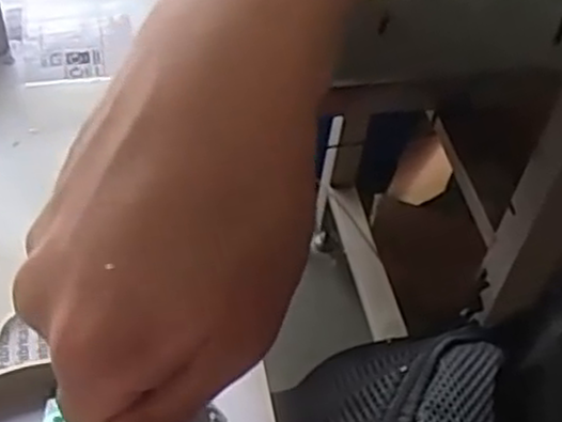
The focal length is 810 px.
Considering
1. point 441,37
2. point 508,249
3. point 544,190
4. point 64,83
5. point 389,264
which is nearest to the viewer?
point 64,83

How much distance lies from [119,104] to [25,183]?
0.152 meters

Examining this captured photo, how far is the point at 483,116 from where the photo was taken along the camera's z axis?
80.0 centimetres

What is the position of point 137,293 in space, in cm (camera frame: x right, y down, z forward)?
(-3.6, 2.0, 19.7)

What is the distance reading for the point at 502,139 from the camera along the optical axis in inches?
30.76

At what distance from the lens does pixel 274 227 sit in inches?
8.06

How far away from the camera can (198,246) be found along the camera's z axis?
0.652 feet

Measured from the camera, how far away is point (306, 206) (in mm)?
210

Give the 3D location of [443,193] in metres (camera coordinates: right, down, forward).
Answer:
(0.220, -0.022, 1.125)

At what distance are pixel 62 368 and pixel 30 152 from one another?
7.11 inches

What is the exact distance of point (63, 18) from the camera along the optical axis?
0.447 metres

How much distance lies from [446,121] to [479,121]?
3.2 centimetres

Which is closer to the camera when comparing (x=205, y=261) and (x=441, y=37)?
(x=205, y=261)

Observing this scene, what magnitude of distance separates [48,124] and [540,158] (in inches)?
16.08

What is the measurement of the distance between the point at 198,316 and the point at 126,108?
2.24 inches

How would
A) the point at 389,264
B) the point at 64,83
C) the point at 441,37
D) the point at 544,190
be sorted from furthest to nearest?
the point at 389,264, the point at 544,190, the point at 441,37, the point at 64,83

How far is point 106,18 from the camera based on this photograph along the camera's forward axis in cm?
45.1

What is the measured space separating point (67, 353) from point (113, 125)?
60 millimetres

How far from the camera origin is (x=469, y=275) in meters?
1.185

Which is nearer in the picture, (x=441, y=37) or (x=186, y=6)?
(x=186, y=6)

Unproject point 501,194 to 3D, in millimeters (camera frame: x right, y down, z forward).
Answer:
(197, -13, 748)

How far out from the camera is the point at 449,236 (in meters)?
1.159

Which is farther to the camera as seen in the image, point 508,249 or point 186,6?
point 508,249
